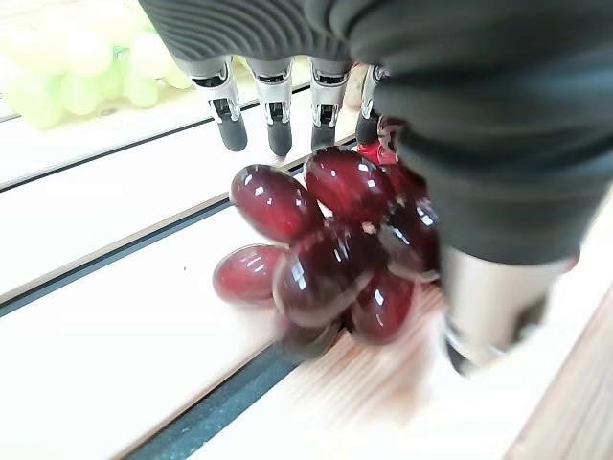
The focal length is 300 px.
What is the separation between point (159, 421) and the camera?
111 mm

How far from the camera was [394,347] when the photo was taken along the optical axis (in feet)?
0.418

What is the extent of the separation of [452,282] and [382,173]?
0.056m

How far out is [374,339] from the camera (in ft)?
0.364

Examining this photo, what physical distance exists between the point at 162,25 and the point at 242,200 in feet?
0.188

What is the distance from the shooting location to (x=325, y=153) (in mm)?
120

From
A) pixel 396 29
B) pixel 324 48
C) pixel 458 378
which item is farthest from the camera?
pixel 458 378

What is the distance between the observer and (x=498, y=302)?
0.070 metres

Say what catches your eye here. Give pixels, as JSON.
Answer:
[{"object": "red grapes", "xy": [327, 249]}]

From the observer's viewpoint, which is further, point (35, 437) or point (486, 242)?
point (35, 437)

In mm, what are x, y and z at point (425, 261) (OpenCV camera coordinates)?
(39, 5, 103)

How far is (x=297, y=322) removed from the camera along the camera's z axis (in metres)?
0.104

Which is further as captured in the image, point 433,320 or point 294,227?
point 433,320

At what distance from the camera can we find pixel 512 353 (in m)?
0.133

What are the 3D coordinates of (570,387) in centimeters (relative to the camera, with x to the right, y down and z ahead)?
(11.0, 6.1, 12.6)

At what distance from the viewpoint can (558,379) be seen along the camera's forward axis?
12.7 centimetres

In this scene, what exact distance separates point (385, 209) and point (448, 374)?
0.077 meters
